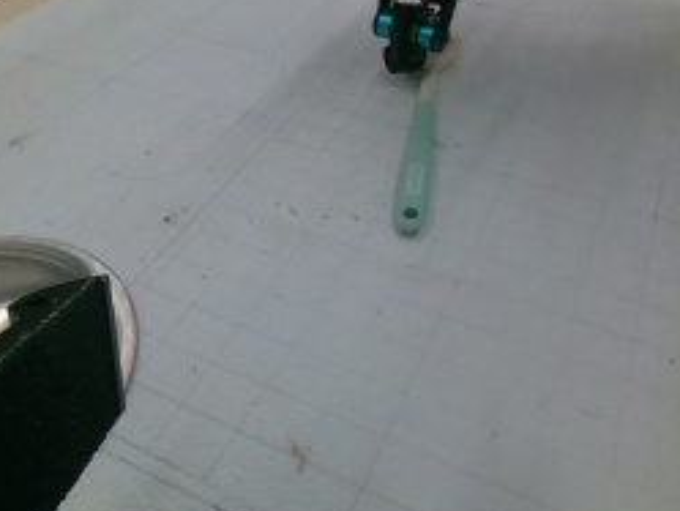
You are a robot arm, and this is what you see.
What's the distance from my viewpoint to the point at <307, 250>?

Roughly 27 cm.

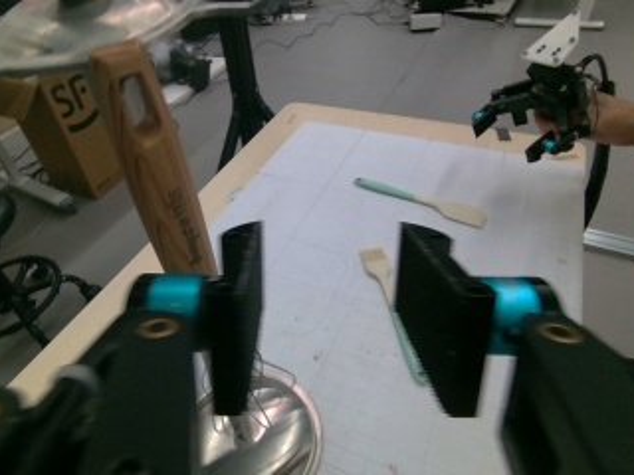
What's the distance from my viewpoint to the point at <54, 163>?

Roughly 171 cm.

